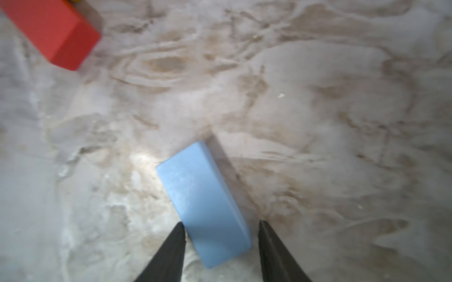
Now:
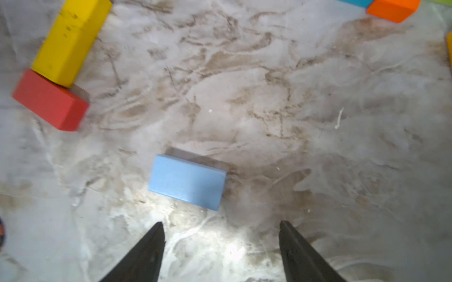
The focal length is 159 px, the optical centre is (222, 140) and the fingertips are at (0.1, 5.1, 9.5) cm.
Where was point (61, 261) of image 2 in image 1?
[35, 240]
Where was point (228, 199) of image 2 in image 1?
[276, 228]
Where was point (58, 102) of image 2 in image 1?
[55, 19]
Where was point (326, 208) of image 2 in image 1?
[413, 279]
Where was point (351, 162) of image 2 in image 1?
out of view
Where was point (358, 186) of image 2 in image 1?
out of view
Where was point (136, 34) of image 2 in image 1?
out of view
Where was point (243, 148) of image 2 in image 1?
[317, 165]
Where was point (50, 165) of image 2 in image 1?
[34, 111]
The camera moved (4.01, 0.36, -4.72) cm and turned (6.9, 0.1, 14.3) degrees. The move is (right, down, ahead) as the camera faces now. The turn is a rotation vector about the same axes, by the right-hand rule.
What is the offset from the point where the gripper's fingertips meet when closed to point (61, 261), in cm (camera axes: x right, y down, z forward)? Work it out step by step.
Same point in image 1: (35, 240)
Lens distortion: small
With the camera's turn undone = (35, 240) rotated by (-6.9, -0.1, -14.3) degrees = (50, 319)
Parallax in y = 319 - 261 = 58 px
Pixels from centre = 319 - 140 = 179 px
Depth = (focal length · move down - pixels from centre · move ahead) / parallax = (159 · 0.36 - 179 · (-4.72)) / 58 = (57.24 - (-844.88)) / 58 = 902.12 / 58 = 15.6 cm
Right of the camera ≈ -15.9 cm
Down from the camera ≈ 11.2 cm
From the fingertips = (right, down, depth) - fingertips = (-15.9, 11.2, 15.6) - (0.1, 5.1, 9.5) = (-16.0, 6.1, 6.1) cm
Between the fingers? no
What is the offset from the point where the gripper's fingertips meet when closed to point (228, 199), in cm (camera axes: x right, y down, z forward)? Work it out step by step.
Same point in image 1: (276, 228)
Lens distortion: small
With the camera's turn undone = (276, 228) rotated by (-6.9, -0.1, -14.3) degrees = (304, 237)
Parallax in x = 304 - 228 = 76 px
Pixels from centre = 304 - 222 = 82 px
Depth = (focal length · move right - pixels from centre · move ahead) / parallax = (159 · 4.01 - 82 · (-4.72)) / 76 = (637.59 - (-387.04)) / 76 = 1024.63 / 76 = 13.5 cm
Right of the camera ≈ 0.5 cm
Down from the camera ≈ 4.7 cm
From the fingertips = (right, down, depth) - fingertips = (0.5, 4.7, 13.5) - (0.1, 5.1, 9.5) = (0.4, -0.4, 4.0) cm
Between the fingers? no
